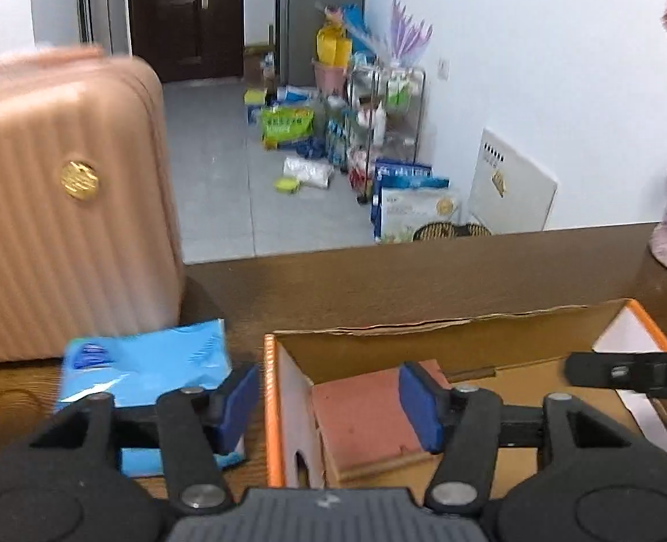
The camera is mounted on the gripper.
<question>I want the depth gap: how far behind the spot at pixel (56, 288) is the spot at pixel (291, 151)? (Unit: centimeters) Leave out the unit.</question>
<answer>226.6</answer>
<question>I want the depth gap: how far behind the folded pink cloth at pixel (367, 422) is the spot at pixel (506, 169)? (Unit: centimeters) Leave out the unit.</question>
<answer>99.3</answer>
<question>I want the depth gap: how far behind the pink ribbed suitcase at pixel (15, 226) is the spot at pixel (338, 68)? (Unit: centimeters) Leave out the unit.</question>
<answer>199.7</answer>
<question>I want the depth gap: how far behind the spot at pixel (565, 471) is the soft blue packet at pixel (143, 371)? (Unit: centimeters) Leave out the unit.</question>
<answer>19.9</answer>
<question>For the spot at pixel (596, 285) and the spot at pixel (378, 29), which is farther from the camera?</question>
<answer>spot at pixel (378, 29)</answer>
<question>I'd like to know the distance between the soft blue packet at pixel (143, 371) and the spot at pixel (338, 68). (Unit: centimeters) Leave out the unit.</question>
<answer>231.9</answer>
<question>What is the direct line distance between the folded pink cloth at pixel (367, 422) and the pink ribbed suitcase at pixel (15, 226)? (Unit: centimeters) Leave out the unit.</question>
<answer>28.0</answer>
